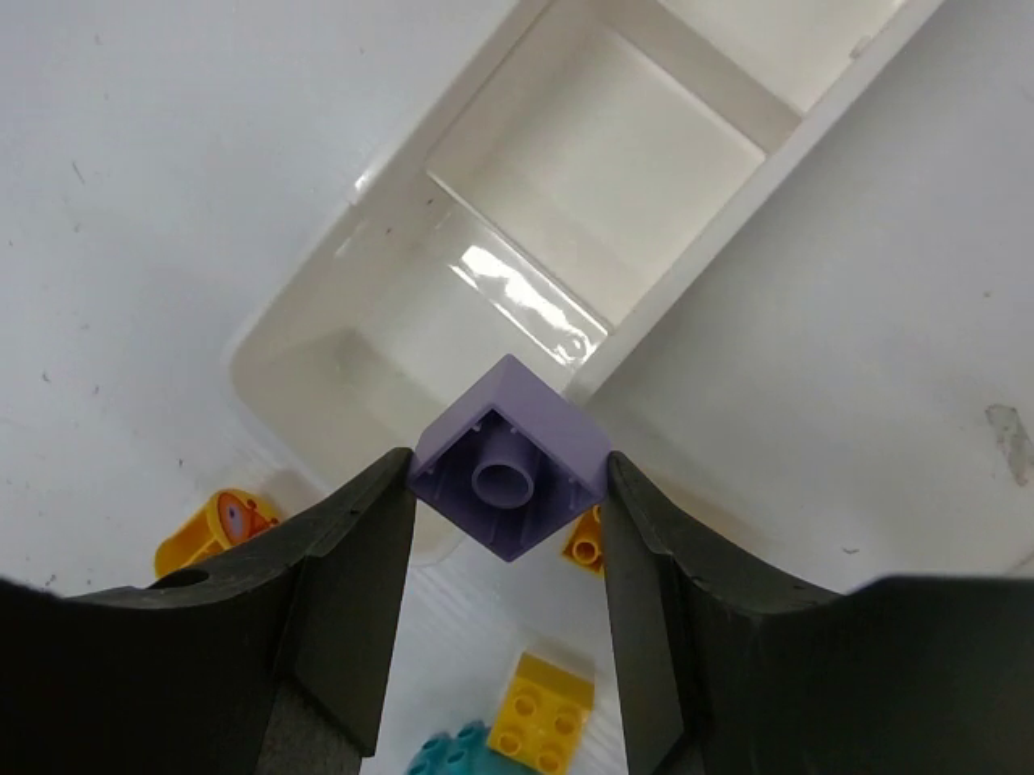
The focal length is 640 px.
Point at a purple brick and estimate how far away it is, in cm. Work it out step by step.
Location: (511, 460)
Edges: (455, 523), (571, 407)
Size in pixels = sqrt((571 - 455)^2 + (523 - 407)^2) = 164 px
Physical size: about 3.5 cm
Depth = focal length * physical size / size in pixels = 640 * 3.5 / 164 = 13.7 cm
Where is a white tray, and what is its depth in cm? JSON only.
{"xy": [611, 136], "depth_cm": 23.5}
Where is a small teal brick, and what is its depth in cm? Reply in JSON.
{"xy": [454, 751], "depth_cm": 24.3}
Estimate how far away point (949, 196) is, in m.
0.22
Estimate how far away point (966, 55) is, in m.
0.22
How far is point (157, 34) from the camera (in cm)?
26.4
